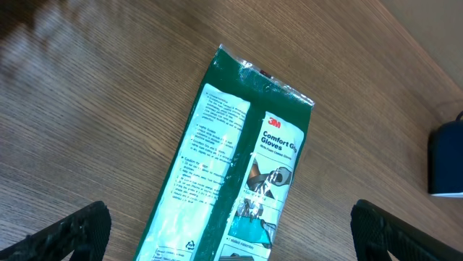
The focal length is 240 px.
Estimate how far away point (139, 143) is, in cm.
21.6
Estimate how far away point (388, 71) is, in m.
0.362
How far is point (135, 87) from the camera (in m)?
0.220
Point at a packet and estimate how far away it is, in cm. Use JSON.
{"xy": [214, 217], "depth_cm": 22.1}
